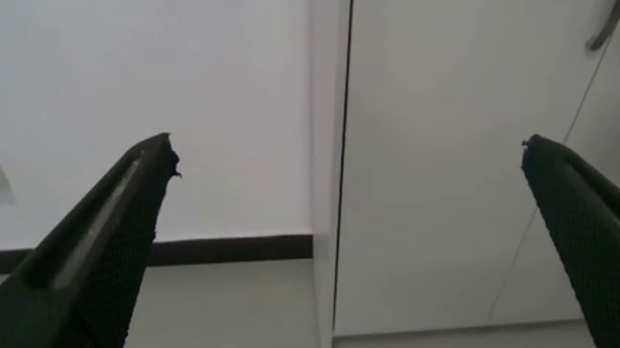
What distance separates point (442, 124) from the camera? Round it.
38 cm
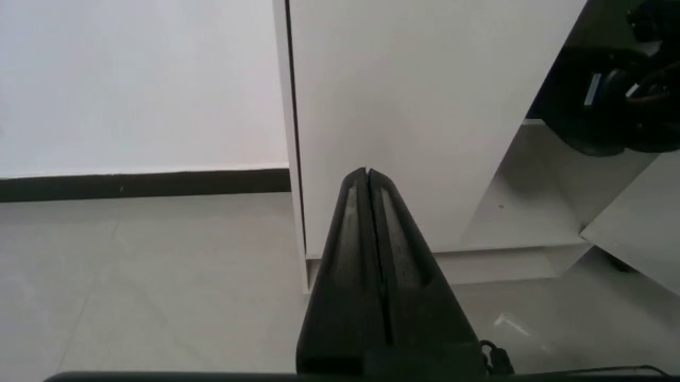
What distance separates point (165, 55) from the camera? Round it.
44 cm
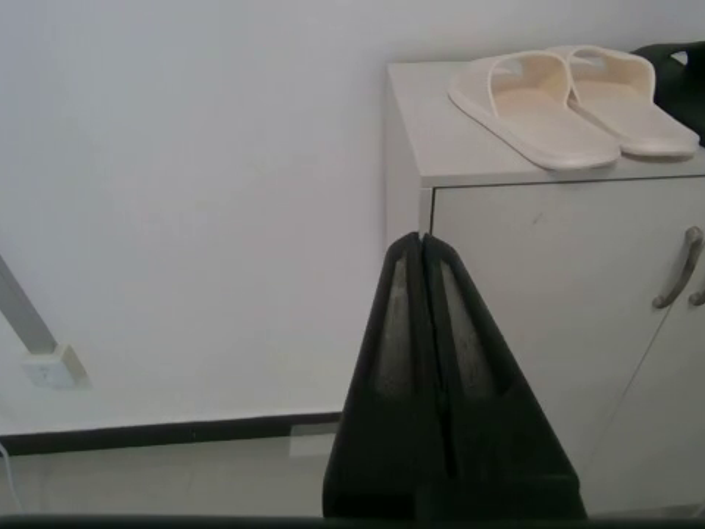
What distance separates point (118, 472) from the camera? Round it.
77 cm
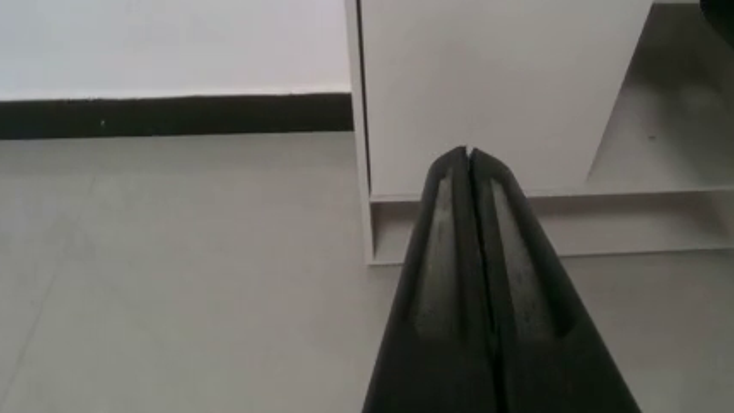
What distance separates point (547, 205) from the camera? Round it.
62 cm
